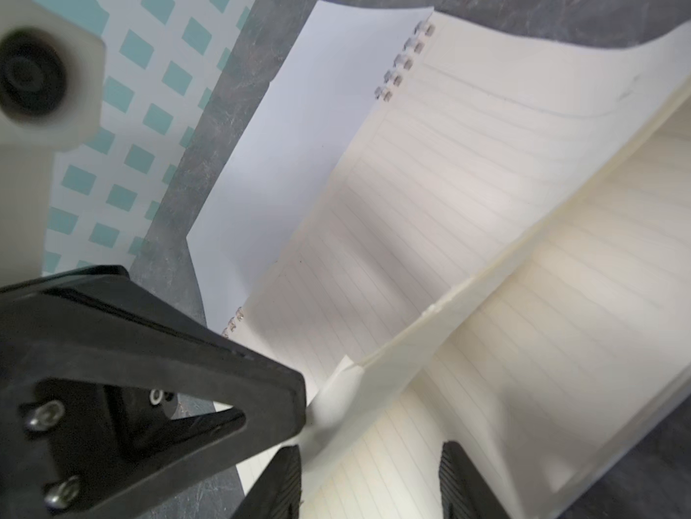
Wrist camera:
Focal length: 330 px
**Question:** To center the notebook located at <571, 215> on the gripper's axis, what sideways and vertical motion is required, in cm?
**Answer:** right by 7.4 cm; up by 5.5 cm

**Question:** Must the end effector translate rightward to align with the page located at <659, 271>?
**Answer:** yes

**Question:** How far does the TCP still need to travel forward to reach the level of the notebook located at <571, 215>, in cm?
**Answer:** 5.7 cm

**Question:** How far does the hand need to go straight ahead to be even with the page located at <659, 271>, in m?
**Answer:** 0.032 m

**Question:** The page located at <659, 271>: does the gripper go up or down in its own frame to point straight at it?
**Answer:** up

